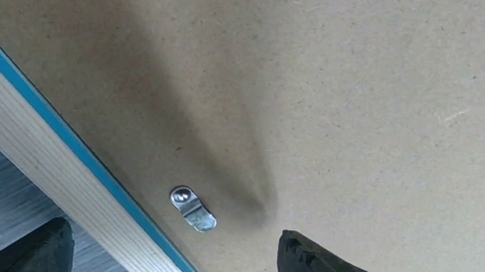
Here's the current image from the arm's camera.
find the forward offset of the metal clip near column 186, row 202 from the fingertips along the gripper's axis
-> 1.0 centimeters
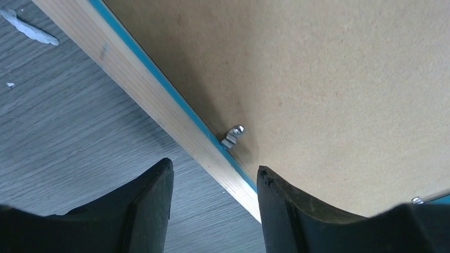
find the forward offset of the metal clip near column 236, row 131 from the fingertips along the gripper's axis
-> 1.7 centimeters
